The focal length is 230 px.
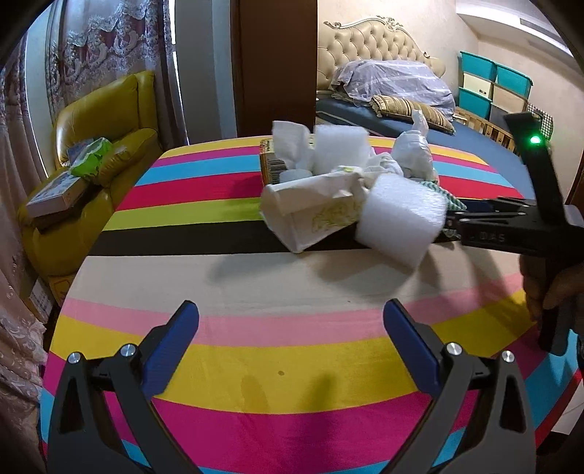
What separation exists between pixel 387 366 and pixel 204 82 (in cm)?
153.9

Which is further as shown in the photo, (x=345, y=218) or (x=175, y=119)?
(x=175, y=119)

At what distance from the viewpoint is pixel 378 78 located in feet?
4.156

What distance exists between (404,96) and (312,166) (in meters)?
1.762

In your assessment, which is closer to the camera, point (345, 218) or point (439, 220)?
point (439, 220)

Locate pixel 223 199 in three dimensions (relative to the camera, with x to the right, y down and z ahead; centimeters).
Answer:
(-8.1, -4.6, 25.7)

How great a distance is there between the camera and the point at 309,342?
0.138 metres

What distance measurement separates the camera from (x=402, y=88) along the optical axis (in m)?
1.317

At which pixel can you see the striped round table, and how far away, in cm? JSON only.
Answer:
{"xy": [256, 291], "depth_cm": 16.6}

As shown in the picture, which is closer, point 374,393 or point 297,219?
point 374,393

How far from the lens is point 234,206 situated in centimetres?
24.6

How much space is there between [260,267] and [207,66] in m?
1.423

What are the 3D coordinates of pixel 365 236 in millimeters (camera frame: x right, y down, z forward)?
(61, -1, 181)

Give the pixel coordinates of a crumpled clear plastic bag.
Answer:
[414, 149]

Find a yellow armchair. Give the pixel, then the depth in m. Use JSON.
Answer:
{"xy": [129, 149], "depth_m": 0.686}

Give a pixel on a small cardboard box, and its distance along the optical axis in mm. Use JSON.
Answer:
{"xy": [271, 162], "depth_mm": 217}

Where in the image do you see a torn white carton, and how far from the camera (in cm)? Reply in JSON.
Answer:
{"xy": [314, 211], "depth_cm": 17.7}

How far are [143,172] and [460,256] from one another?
108.7 centimetres

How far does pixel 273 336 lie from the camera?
5.59 inches

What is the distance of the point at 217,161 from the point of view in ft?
1.116

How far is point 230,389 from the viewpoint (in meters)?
0.116

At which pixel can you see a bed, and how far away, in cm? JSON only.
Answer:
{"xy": [365, 115], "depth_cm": 123.1}

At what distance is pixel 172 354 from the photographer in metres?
0.076
